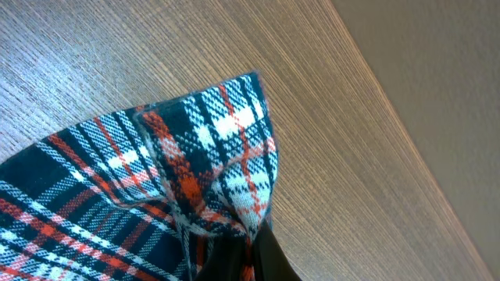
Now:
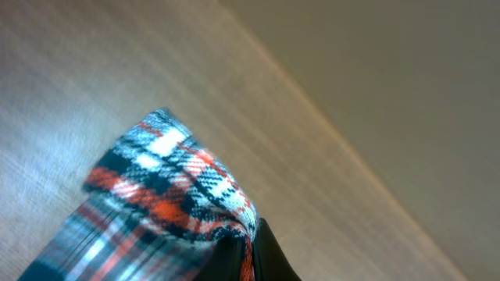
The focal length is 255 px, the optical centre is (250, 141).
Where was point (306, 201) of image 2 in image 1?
[333, 148]
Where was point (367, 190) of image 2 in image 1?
[397, 146]
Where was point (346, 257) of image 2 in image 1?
[368, 217]
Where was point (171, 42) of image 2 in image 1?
out of view
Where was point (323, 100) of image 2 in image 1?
[365, 29]
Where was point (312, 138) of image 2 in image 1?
[346, 75]
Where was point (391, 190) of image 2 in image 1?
[421, 150]
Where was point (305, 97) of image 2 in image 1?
[342, 25]
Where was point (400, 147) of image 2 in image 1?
[452, 95]
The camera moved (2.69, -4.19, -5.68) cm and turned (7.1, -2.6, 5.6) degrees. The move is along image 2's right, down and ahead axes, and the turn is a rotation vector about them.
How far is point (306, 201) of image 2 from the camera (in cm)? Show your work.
In image 1: (333, 148)
Lens distortion: small
With the camera's turn undone = (333, 148) rotated by (-7.1, 2.6, -5.6) degrees = (349, 171)
Disparity in x = 349 - 306 = 43 px
Pixels from centre = 349 - 250 = 99 px
Depth = (focal length * move right - pixels from centre * move ahead) / disparity = (255 * 2.69 - 99 * (-5.68)) / 43 = (685.95 - (-562.32)) / 43 = 1248.27 / 43 = 29.0 cm
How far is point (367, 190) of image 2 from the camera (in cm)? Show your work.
In image 1: (397, 146)
Lens distortion: small
With the camera's turn undone = (397, 146) rotated by (-7.1, 2.6, -5.6) degrees = (415, 163)
Disparity in x = 415 - 367 = 48 px
Pixels from centre = 415 - 250 = 165 px
Depth = (focal length * move right - pixels from centre * move ahead) / disparity = (255 * 2.69 - 165 * (-5.68)) / 48 = (685.95 - (-937.2)) / 48 = 1623.15 / 48 = 33.8 cm
